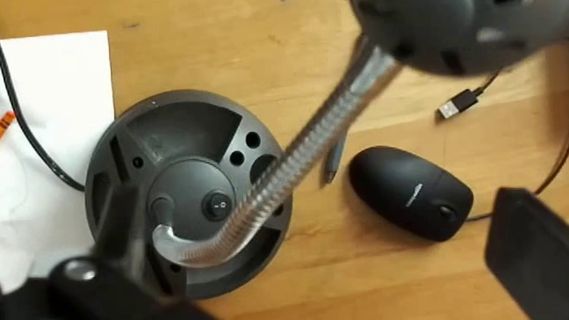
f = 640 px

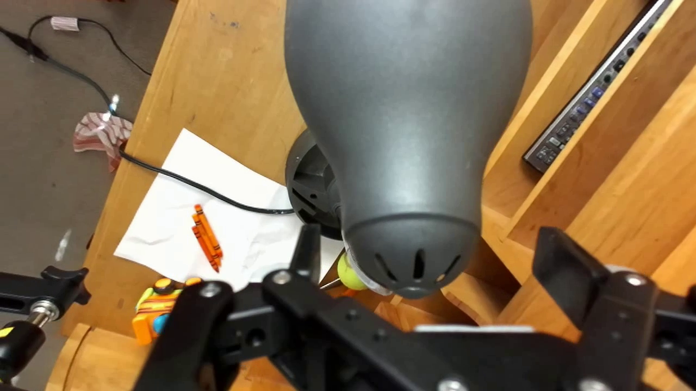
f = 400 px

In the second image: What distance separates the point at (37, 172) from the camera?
About 121.6 cm.
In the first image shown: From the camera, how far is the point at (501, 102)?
About 57.5 cm.
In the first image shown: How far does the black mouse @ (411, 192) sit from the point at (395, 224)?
About 3.4 cm.
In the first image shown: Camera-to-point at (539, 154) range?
About 58.7 cm.
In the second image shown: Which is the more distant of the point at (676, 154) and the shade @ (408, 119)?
The point at (676, 154).
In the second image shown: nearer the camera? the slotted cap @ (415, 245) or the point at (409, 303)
The slotted cap @ (415, 245).
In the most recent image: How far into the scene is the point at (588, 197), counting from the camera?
About 33.6 cm.
